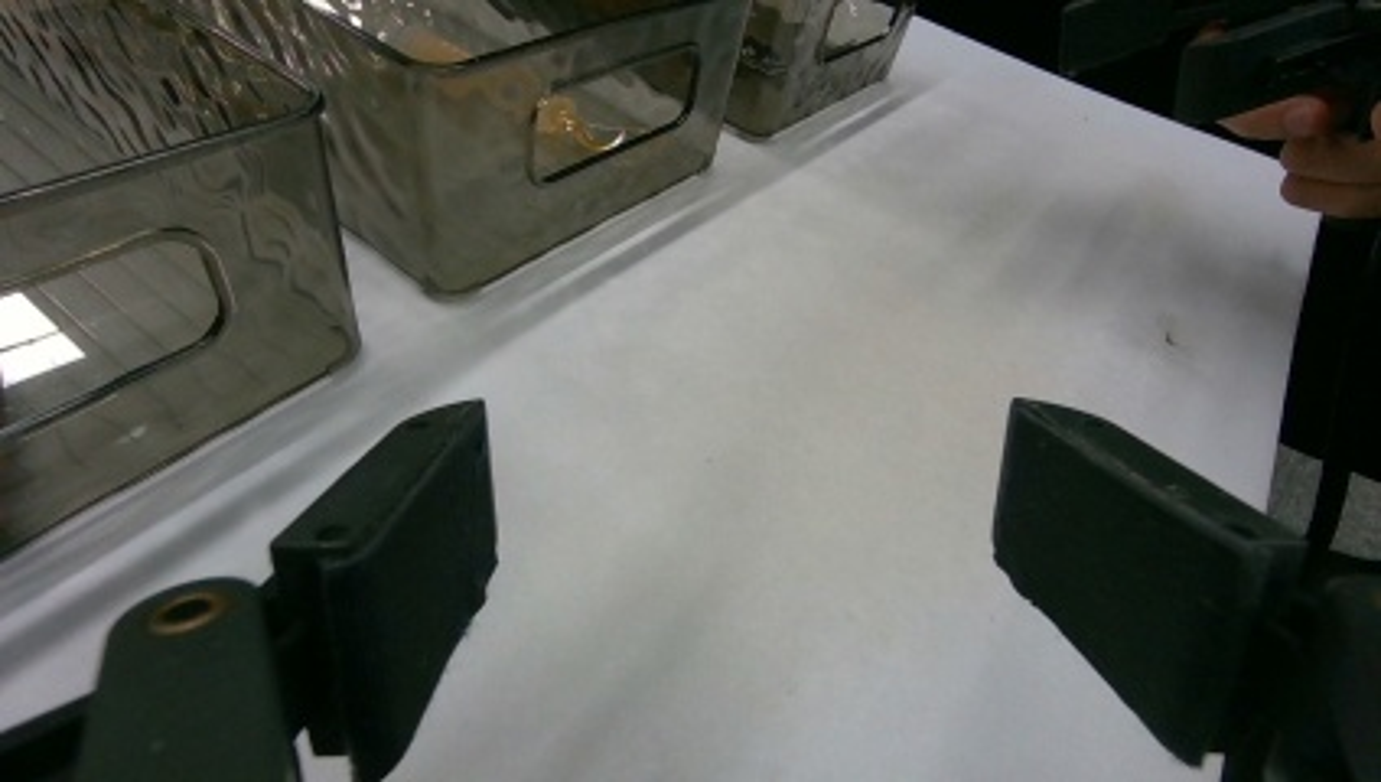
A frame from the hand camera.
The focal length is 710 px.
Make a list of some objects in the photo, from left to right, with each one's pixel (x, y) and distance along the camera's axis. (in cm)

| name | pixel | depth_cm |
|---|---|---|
| transparent gray plastic bin | [105, 285] | 19.7 |
| transparent gray plastic bin | [470, 141] | 19.1 |
| transparent gray plastic bin | [799, 60] | 32.2 |

